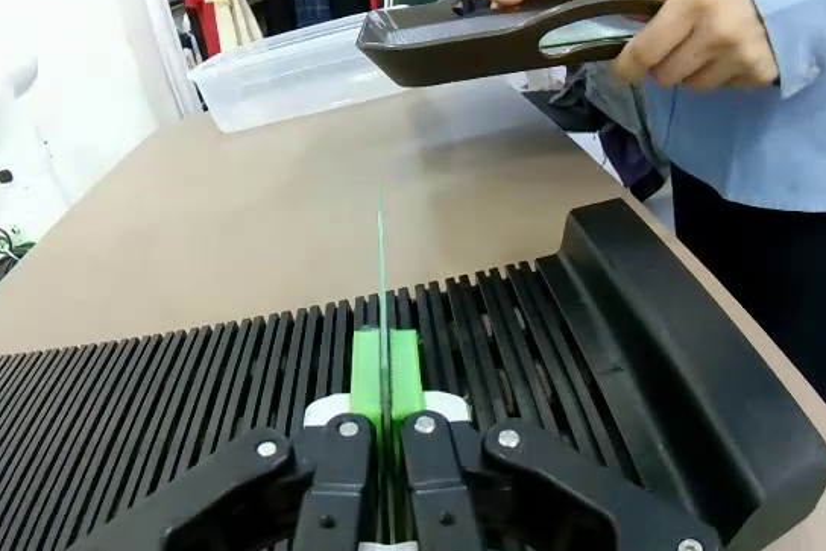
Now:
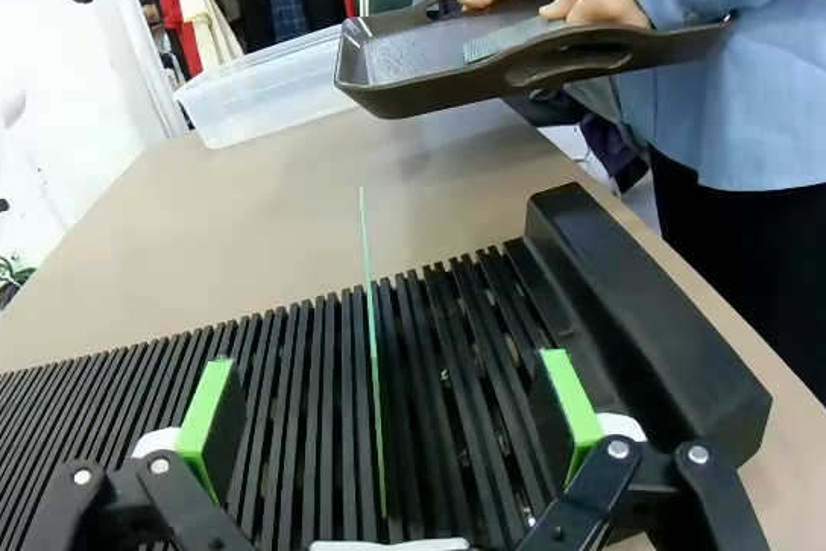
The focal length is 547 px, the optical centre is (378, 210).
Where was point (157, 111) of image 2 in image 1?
[172, 90]
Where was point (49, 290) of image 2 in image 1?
[43, 271]
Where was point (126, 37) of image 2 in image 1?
[145, 13]
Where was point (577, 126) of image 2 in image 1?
[596, 135]
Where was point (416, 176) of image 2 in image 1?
[440, 178]
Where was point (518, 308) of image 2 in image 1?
[553, 335]
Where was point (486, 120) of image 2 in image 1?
[514, 123]
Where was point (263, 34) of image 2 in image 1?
[284, 19]
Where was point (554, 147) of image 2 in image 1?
[587, 155]
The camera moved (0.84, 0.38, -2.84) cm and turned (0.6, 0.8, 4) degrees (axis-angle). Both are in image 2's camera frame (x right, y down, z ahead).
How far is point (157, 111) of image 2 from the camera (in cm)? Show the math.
In image 1: (172, 90)
Lens distortion: too large to triangulate
Depth ≈ 207.1 cm
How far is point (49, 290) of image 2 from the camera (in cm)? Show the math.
In image 1: (43, 271)
Lens distortion: too large to triangulate
Depth ≈ 50.0 cm
